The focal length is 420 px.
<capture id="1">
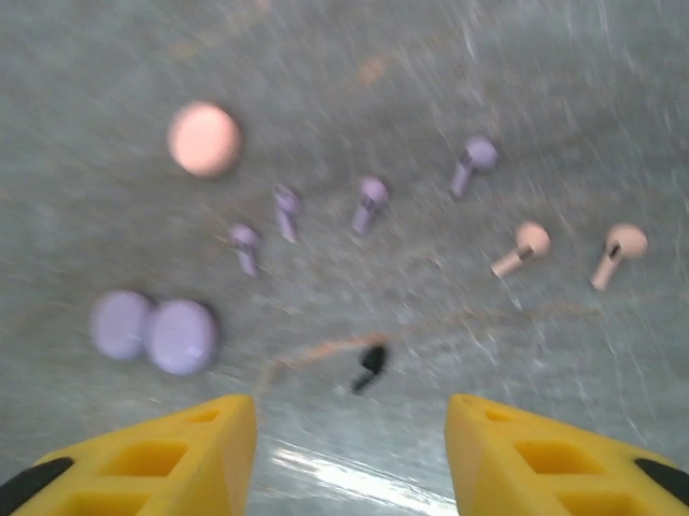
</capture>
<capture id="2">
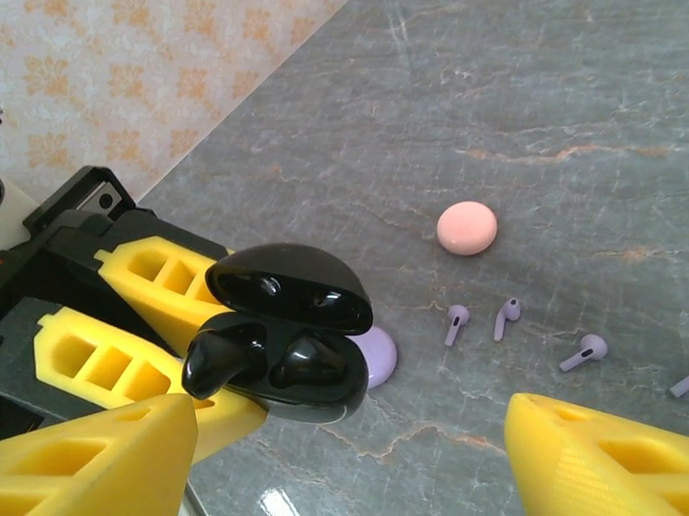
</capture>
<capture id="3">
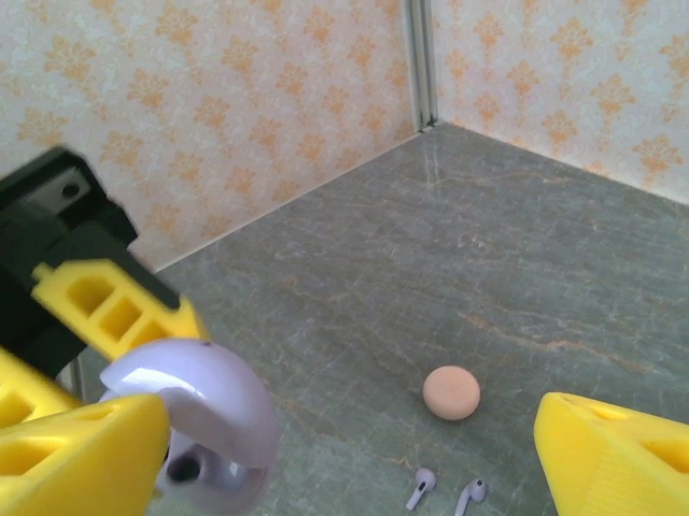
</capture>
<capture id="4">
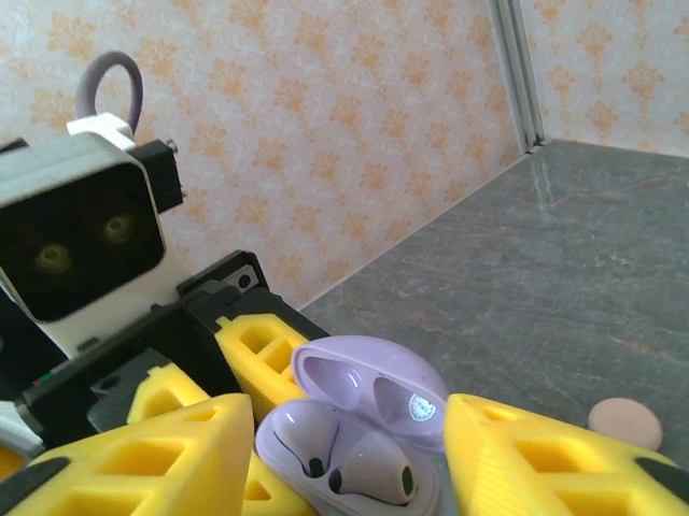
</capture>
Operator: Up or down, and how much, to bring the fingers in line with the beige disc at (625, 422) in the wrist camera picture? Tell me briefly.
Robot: That's 193 millimetres down, gripper frame.
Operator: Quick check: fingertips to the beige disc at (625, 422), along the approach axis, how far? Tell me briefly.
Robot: 172 millimetres ahead.
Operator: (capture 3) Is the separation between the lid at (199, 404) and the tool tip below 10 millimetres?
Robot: no
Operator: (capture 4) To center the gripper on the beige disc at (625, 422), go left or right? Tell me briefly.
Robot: Right, I think.
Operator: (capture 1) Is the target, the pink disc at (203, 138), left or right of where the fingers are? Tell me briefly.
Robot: That's left.
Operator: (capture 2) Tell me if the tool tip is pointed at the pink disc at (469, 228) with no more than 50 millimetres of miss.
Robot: no
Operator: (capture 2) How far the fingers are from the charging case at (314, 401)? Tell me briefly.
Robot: 15 millimetres from the fingertips.
